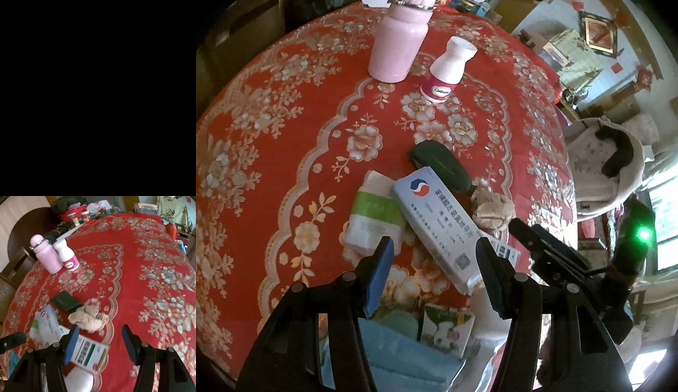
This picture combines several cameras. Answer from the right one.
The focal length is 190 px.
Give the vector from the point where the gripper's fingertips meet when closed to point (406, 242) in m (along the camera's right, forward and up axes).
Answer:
(-0.028, 0.056, -0.012)

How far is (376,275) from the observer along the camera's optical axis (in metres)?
0.081

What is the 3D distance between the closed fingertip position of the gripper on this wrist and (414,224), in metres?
0.038

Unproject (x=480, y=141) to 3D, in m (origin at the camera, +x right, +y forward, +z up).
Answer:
(0.073, 0.277, 0.087)

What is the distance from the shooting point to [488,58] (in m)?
0.428

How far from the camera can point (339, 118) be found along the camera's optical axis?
0.195 meters

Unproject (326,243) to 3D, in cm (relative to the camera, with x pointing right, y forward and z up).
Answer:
(-10.4, 15.3, -4.5)

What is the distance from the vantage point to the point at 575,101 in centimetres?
194.5

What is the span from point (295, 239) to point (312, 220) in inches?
1.05

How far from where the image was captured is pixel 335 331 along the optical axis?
0.044 m

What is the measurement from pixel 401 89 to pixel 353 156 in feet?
0.453

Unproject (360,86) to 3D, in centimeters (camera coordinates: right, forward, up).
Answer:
(-10.7, 22.1, 16.0)

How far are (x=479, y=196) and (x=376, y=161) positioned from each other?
126 mm

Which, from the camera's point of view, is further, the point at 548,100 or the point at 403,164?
the point at 548,100

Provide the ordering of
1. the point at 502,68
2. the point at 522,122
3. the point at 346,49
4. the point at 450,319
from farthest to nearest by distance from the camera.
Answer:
the point at 502,68, the point at 522,122, the point at 346,49, the point at 450,319

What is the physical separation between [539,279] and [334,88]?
428mm

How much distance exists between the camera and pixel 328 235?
0.514ft

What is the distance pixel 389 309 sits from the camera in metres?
0.157

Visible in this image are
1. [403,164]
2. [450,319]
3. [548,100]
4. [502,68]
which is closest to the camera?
[450,319]

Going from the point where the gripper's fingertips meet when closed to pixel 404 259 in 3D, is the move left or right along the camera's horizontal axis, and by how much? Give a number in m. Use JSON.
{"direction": "left", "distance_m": 0.030}

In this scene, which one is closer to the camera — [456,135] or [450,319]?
[450,319]

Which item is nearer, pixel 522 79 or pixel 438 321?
pixel 438 321

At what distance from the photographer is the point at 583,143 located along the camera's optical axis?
2.394 feet

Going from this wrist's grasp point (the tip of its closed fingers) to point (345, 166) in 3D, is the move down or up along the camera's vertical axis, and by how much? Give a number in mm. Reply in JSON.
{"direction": "up", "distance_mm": 68}

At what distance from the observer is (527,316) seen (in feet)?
0.170

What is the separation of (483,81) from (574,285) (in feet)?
1.391

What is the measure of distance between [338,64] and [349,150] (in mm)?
181
